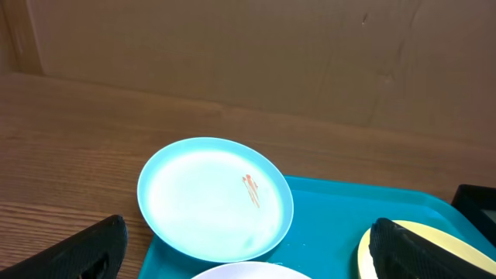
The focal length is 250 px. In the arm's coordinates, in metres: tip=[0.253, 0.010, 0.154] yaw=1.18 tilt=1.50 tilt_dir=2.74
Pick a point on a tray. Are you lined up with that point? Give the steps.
Tray: pixel (338, 206)
Spot straight below the gripper: below the picture
Gap right in the picture ≈ 0.157 m
Gap up in the picture ≈ 0.196 m
Picture right, in the arm's axes = (cos(yaw), sin(yaw)) = (cos(1.18), sin(1.18)) = (0.381, 0.925)
Picture up, in the arm's axes = (-sin(yaw), cos(yaw)) = (-0.925, 0.381)
Move = gap right · picture right + gap up · picture up = 0.157 · (0.381, 0.925) + 0.196 · (-0.925, 0.381) = (-0.121, 0.220) m
New position = tip + move = (0.253, 0.010) + (-0.121, 0.220) = (0.132, 0.230) m
Distance to move = √((-0.121)² + 0.220²) = 0.251 m
Lined up (within 0.02 m)? 0.251 ≥ 0.02, so no
